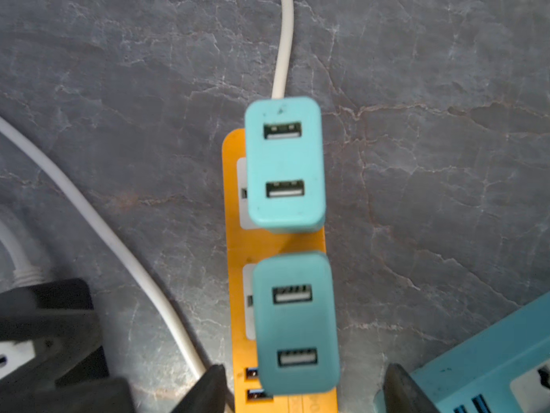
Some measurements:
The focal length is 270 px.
**If a flash went off at the camera, which object would its light reach first, the blue power strip near column 467, row 379 or the teal adapter near column 293, row 291?**
the teal adapter

**To slide the teal adapter near column 293, row 291 toward the blue power strip near column 467, row 379, which way should I push it, left or right, from the camera's view?**
right

**Going from the top of the image toward the bottom, which do you get to later: the blue power strip near column 467, row 379 or the teal adapter near column 293, row 291?**
the blue power strip

**To push the blue power strip near column 467, row 379 away from the teal adapter near column 293, row 291, which side of the blue power strip near column 467, row 379 does my hand go on, right or left, from the camera's view?**
left

**With pixel rows counted downward from the top edge, which has the larger row number, the blue power strip near column 467, row 379 or the teal adapter near column 293, row 291?**
the blue power strip

**If the camera were focused on the teal adapter near column 293, row 291, would switching to the blue power strip near column 467, row 379 mean focusing nearer?**
no

